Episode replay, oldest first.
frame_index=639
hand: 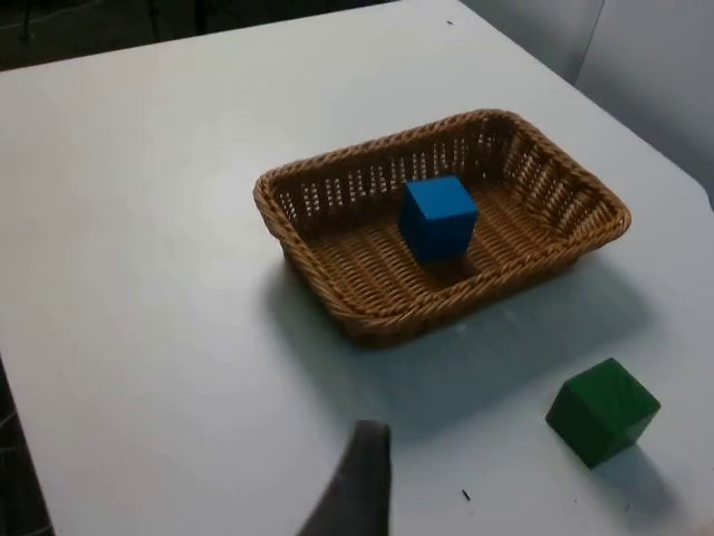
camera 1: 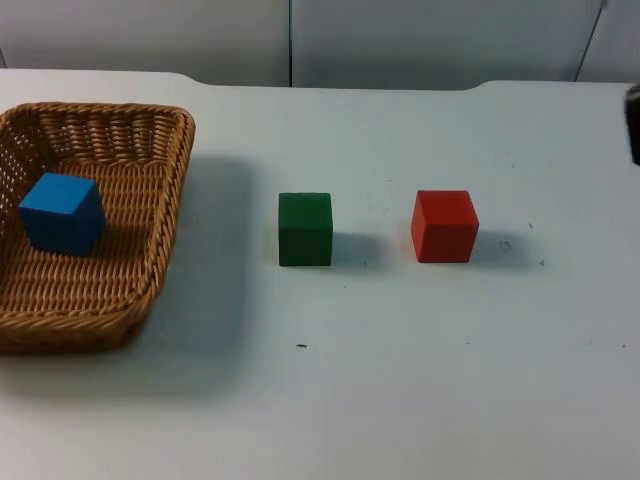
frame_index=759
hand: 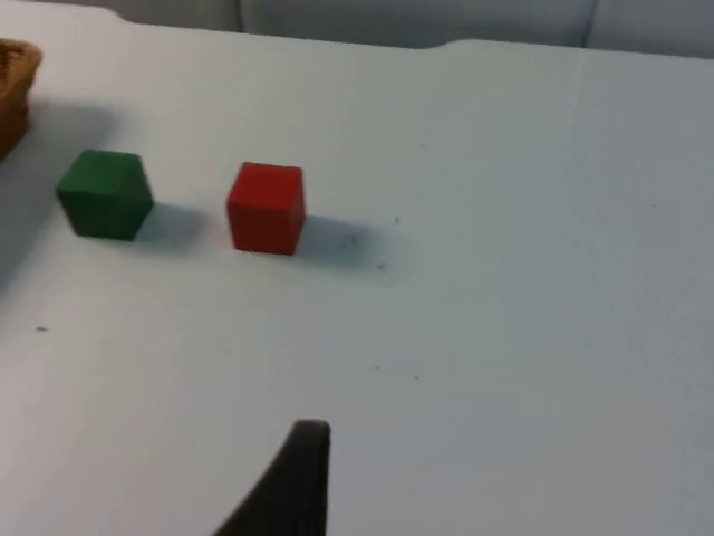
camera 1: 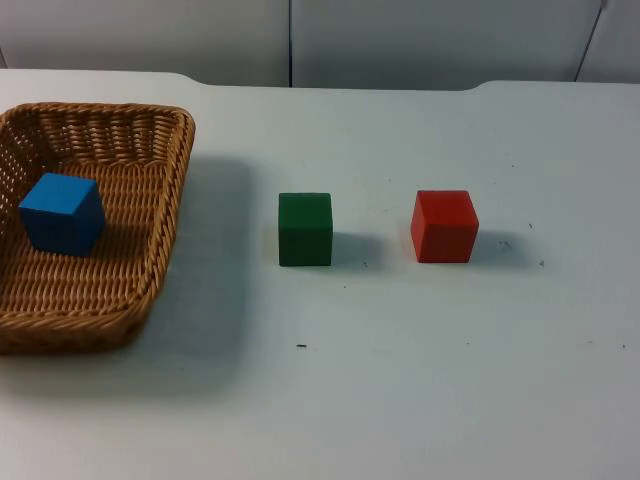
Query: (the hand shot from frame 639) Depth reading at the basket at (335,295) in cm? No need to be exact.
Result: 49
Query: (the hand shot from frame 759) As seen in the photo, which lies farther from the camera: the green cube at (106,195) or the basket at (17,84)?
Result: basket
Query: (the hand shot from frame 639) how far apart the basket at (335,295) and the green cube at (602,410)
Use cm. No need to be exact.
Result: 20
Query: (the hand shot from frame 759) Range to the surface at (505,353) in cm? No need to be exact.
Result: 48
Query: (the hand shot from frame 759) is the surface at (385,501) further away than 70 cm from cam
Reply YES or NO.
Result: NO.
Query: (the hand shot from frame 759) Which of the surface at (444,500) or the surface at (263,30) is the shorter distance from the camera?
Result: surface at (444,500)
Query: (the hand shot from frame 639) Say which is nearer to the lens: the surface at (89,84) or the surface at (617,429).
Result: surface at (617,429)
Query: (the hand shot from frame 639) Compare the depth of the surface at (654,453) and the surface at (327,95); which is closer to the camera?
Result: surface at (654,453)
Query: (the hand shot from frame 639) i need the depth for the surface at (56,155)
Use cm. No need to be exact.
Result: 67
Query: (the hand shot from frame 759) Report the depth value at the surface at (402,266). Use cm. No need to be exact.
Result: 53
